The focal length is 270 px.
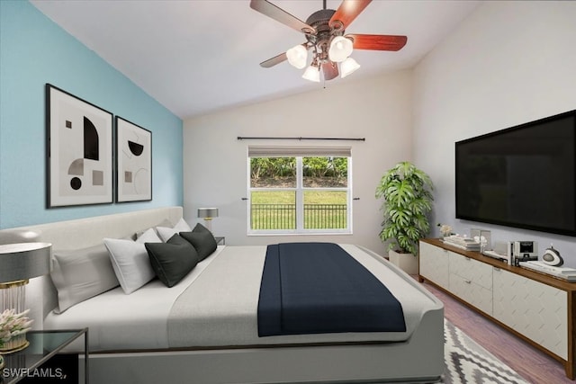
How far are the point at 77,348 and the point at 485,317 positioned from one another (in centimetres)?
308

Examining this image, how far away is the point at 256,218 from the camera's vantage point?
178 inches

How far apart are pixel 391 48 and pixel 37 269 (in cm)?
245

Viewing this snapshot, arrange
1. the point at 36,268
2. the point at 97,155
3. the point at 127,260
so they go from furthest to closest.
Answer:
the point at 97,155
the point at 127,260
the point at 36,268

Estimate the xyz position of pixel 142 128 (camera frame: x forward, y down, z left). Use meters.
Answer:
(3.00, -0.71, 1.61)

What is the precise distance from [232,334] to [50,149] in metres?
1.66

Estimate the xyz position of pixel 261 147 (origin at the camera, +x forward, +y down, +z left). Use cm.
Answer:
(438, -72, 43)

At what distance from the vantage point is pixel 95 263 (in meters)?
1.69

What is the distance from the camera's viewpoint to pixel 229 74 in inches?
123

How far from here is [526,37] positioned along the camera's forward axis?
2.46 m

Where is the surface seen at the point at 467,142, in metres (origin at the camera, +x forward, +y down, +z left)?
(3.13, -0.57, -2.07)

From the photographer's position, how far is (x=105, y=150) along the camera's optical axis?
7.75 feet

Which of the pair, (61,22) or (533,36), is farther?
(533,36)

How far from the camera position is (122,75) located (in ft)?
8.61

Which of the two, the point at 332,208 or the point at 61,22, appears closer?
the point at 61,22

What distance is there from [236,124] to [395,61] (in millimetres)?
2572

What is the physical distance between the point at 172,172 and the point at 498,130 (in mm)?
3934

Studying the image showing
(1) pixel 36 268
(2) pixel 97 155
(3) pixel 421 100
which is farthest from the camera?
(3) pixel 421 100

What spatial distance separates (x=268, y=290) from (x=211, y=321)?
0.38 m

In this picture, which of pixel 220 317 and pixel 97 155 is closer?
pixel 220 317

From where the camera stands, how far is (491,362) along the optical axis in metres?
1.85

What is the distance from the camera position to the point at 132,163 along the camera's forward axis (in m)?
2.80

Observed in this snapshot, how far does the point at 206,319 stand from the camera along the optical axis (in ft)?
4.85
